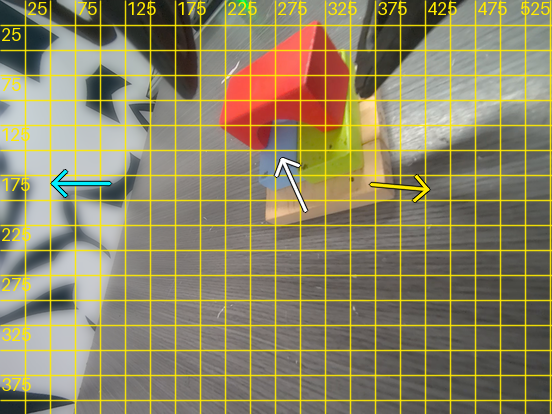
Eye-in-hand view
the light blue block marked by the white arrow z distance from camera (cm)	13.0
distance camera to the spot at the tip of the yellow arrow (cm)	10.2
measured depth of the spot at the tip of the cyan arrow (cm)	41.4
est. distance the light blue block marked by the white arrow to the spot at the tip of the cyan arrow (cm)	48.7
